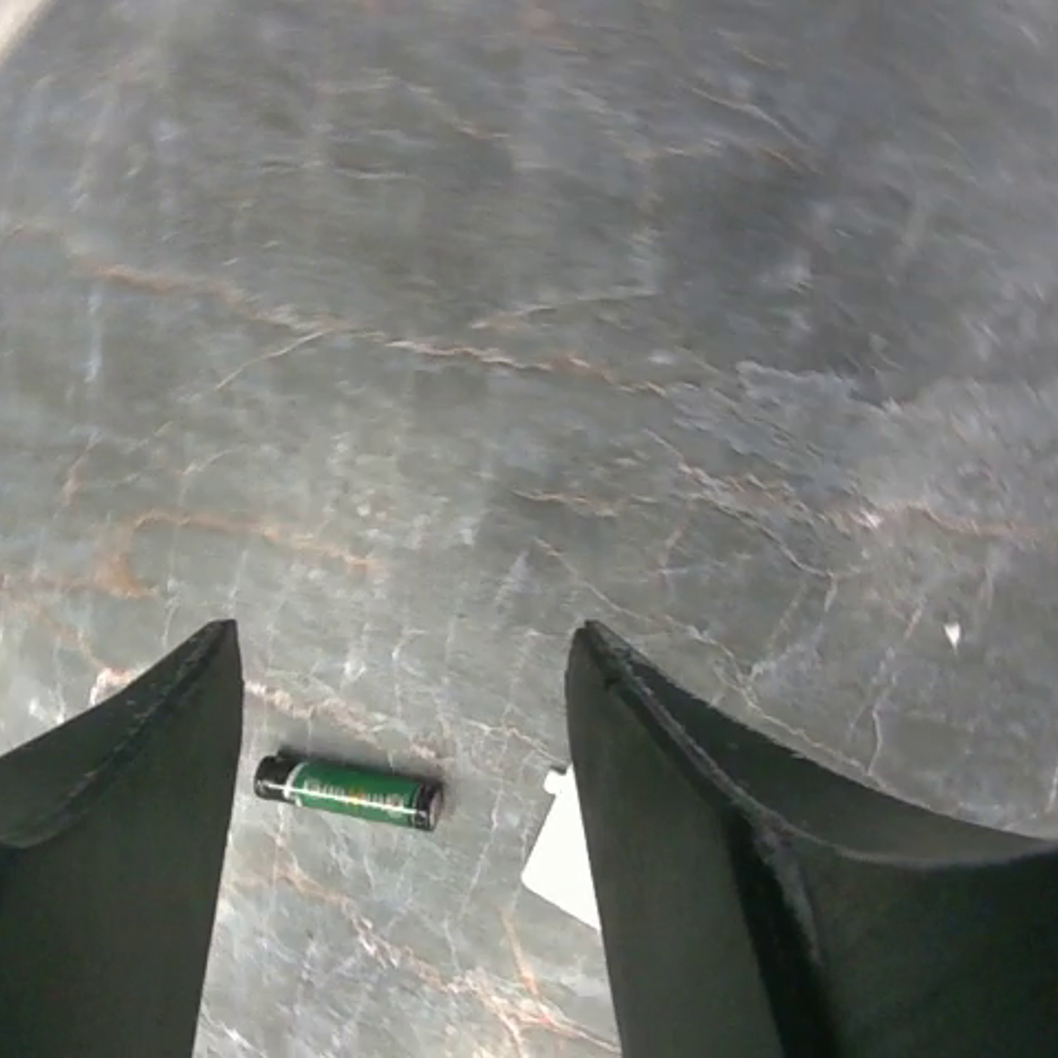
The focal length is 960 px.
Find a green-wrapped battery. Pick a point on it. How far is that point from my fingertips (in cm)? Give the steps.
Where the fingertips would meet: at (403, 639), depth ≈ 15.0 cm
Green-wrapped battery: at (389, 799), depth ≈ 21.6 cm
Ahead = object depth - fingertip depth = 21.6 - 15.0 = 6.6 cm
Right of the fingertips ≈ -0.4 cm
Down from the fingertips ≈ 4.4 cm
Total distance = sqrt(ahead^2 + right^2 + down^2) = sqrt(6.6^2 + (-0.4)^2 + 4.4^2) = 7.9 cm
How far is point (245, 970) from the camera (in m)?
0.24
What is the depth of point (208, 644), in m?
0.13
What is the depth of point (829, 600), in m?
0.18
